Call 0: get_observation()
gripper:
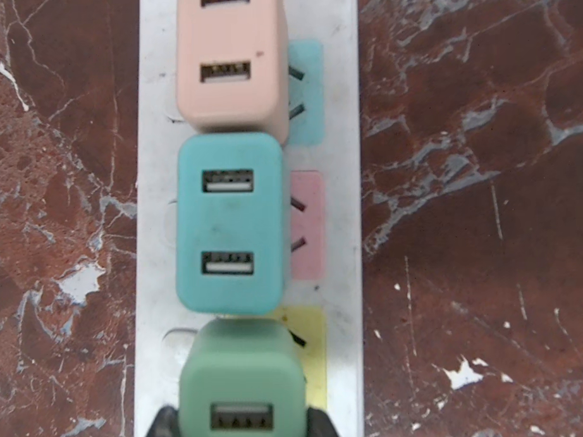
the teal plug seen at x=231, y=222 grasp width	26 millimetres
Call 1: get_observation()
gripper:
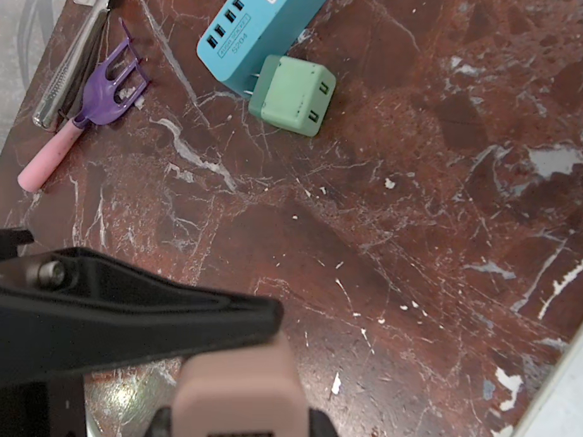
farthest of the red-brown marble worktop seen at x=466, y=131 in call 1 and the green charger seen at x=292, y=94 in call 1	the green charger
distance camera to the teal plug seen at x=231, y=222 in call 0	101 millimetres
